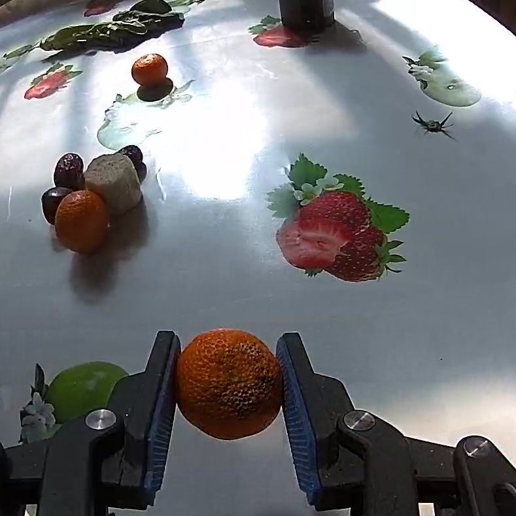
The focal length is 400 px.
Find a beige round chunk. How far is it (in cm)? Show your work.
Pixel: (112, 178)
Endpoints: (100, 195), (132, 165)
Size in pixels = sqrt((132 - 100)**2 + (195 - 165)**2) = 44 px
Real size ~ 2.6 cm
Distance from the camera = focal length * real size / size in pixels = 400 * 2.6 / 44 = 23.6 cm
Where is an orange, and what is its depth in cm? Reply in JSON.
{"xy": [228, 375], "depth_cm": 9.8}
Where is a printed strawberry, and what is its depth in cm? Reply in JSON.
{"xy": [308, 245], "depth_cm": 20.3}
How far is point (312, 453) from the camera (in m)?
0.072
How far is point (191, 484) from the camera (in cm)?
14.2
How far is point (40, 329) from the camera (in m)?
0.203
